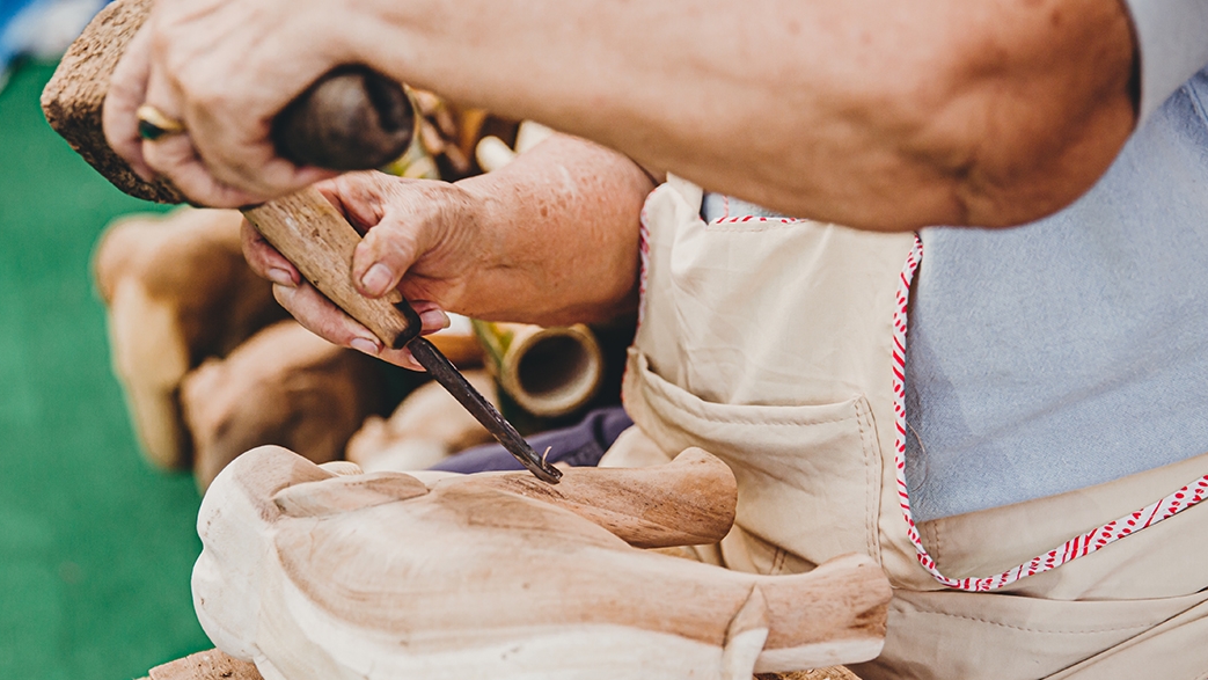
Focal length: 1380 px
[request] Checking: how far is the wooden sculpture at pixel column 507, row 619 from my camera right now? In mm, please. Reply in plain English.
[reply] In camera coordinates, the wooden sculpture at pixel column 507, row 619 has a depth of 625 millimeters.
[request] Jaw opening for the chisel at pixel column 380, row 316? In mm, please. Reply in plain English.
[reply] The chisel at pixel column 380, row 316 has a width of 26 millimeters.
